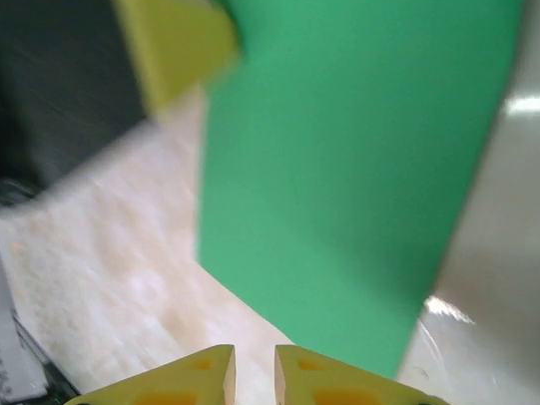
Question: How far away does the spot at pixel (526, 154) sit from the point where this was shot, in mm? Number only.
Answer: 79

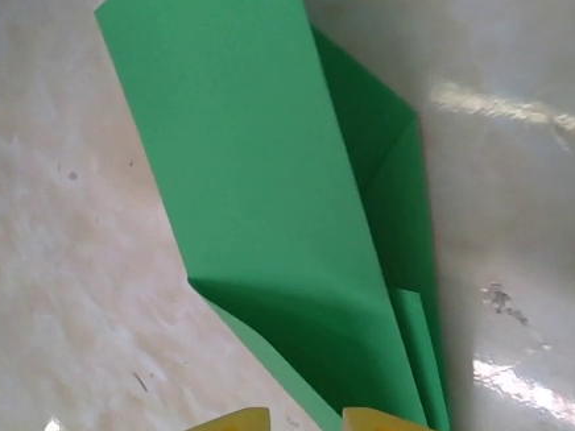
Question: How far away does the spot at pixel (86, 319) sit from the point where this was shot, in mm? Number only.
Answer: 234

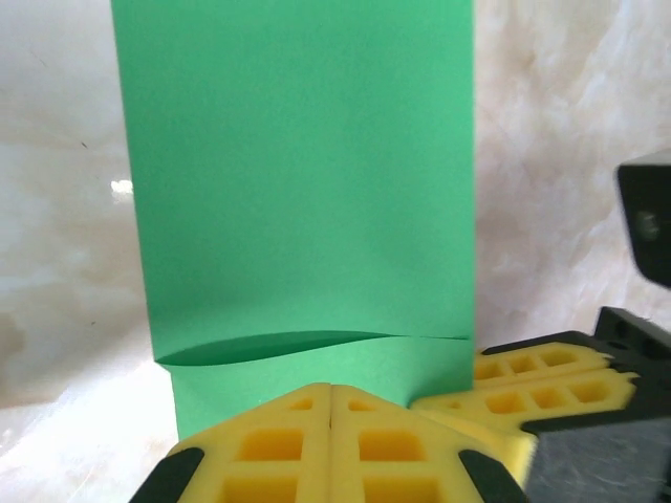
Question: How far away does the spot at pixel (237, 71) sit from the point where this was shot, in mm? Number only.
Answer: 105

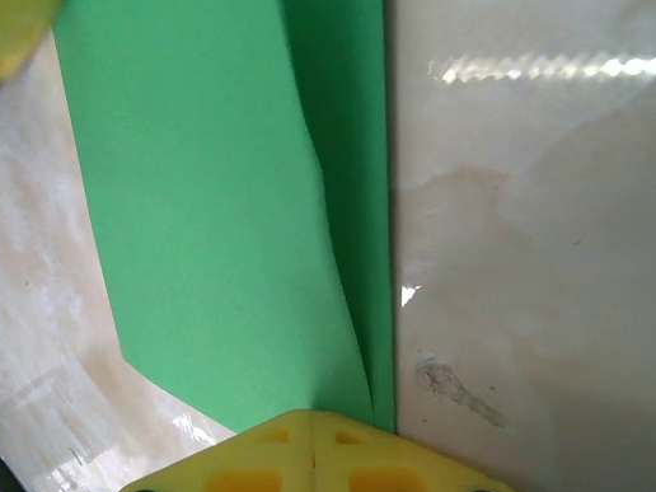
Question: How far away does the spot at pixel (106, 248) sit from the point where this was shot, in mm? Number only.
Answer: 129

